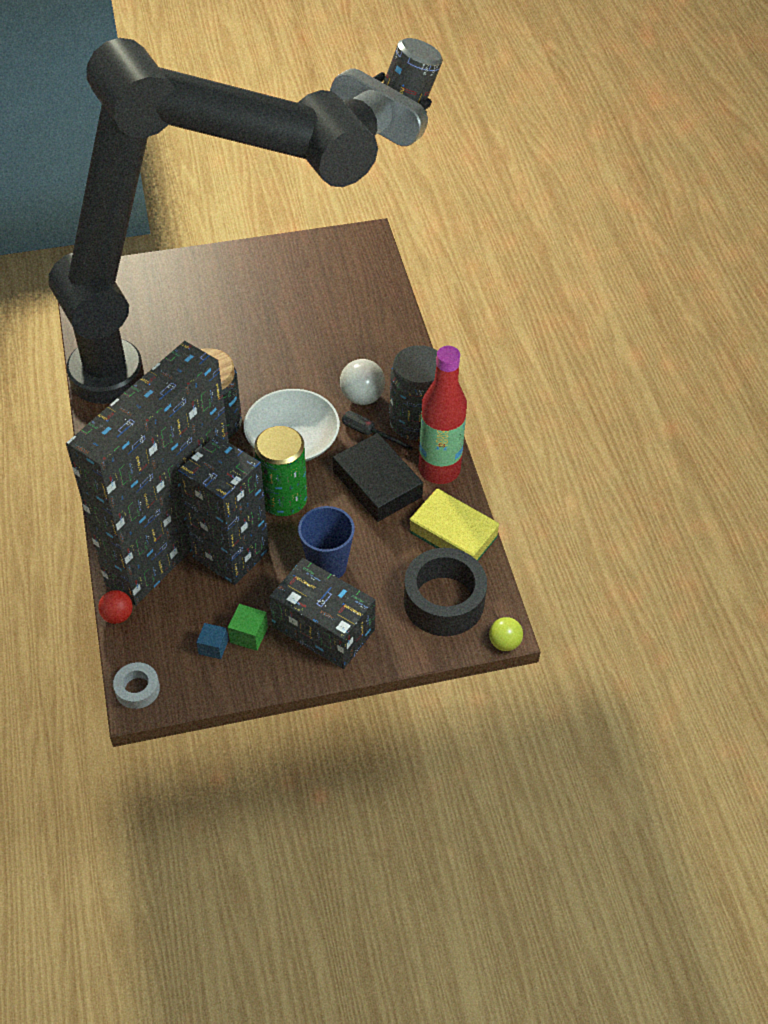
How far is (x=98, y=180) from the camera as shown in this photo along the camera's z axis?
165.0cm

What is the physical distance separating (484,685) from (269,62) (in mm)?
1940

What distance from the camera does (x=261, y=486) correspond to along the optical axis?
1.634 meters

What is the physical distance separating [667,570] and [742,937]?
2.317ft

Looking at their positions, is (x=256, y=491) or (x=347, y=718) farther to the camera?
(x=347, y=718)

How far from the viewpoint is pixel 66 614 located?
94.79 inches

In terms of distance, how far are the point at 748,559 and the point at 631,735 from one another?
46.5cm

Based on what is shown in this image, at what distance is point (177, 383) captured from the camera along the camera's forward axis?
1536mm

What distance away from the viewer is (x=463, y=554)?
1694 mm

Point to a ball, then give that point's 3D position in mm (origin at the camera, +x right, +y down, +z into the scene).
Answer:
(362, 381), at (-31, -187, 1859)

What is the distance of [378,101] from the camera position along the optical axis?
5.582 feet

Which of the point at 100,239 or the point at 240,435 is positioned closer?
the point at 100,239

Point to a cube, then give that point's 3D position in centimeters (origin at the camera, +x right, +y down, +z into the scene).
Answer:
[212,641], at (-21.5, 16.3, 163.0)

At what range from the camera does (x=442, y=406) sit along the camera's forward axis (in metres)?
1.703

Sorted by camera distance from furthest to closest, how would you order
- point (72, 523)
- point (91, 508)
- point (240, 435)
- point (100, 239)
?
1. point (72, 523)
2. point (240, 435)
3. point (100, 239)
4. point (91, 508)

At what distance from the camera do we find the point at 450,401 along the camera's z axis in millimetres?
1699

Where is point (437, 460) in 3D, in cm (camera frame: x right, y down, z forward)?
(7.3, -7.1, 178.3)

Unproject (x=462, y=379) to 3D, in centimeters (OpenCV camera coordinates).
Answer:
(16.8, -28.4, 277.8)

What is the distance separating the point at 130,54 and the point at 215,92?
0.110 metres
